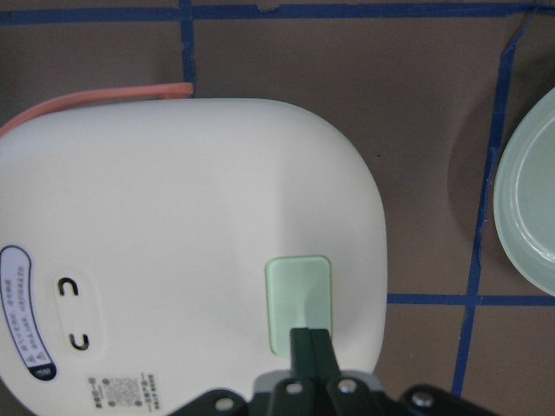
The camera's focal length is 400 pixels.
### Which is the closer of the two, the button or the spot at pixel (513, 138)? Answer "NOT_FOUND" if you can't see it.
button

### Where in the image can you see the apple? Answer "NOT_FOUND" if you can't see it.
NOT_FOUND

### how far is the cooker seen at (173, 217) from the spot at pixel (324, 374) in real life
(Unit: mm) Number only. Answer "NOT_FOUND" if you can't see it.
85

### camera to the spot at pixel (58, 19) distance pls
(Unit: mm) Number only.
306

### What distance separates the spot at pixel (304, 327) from the camera in mm? Number only.
171

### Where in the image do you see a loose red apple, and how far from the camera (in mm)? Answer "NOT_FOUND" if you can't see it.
NOT_FOUND

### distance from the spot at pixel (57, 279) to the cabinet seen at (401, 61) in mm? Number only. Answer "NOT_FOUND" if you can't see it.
NOT_FOUND

